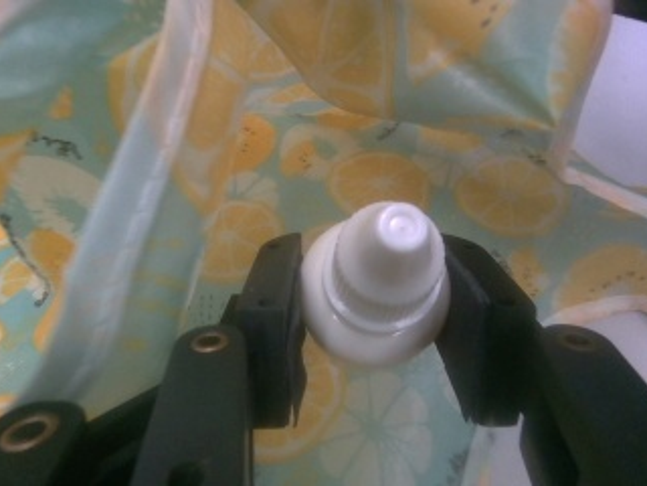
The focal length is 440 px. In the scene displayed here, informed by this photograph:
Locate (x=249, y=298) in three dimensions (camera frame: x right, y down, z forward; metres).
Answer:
(-0.013, 0.010, 0.076)

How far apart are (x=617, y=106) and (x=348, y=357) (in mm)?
291

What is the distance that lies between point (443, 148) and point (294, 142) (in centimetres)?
8.0

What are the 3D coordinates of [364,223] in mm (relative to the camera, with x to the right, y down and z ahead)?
(7, -3, 74)

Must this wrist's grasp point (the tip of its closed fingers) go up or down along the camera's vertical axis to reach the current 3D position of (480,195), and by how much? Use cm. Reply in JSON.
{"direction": "up", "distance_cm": 3.1}

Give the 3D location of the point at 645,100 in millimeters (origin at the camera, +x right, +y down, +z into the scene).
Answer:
(212, -94, 285)

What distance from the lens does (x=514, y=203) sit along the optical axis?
20.6 cm

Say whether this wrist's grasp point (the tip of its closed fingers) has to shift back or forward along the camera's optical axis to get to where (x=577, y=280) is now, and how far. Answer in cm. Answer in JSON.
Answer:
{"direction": "forward", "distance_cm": 7.5}

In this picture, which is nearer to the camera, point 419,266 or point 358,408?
point 419,266

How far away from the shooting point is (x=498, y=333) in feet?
0.237

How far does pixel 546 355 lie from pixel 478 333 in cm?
1.1

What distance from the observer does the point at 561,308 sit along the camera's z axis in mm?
185

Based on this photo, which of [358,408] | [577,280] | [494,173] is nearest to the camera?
[358,408]

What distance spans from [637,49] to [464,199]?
22.2 cm

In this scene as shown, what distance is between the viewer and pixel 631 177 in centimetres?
24.7

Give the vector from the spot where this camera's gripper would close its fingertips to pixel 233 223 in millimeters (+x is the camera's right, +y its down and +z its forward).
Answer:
(-52, -17, 92)

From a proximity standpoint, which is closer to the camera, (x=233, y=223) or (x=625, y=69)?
(x=233, y=223)

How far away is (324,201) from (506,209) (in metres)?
0.086

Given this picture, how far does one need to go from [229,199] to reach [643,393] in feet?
0.605

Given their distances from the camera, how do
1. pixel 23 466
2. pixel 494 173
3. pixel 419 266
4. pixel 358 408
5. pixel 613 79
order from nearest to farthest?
pixel 23 466 → pixel 419 266 → pixel 358 408 → pixel 494 173 → pixel 613 79

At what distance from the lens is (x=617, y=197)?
0.570ft

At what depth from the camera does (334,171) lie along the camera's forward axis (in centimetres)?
22.7

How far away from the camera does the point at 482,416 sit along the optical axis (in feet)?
0.249

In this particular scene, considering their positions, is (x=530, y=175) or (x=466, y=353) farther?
(x=530, y=175)

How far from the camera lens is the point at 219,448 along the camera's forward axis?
50 mm

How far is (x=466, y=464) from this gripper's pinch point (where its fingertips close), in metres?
0.086

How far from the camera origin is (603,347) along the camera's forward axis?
0.067 metres
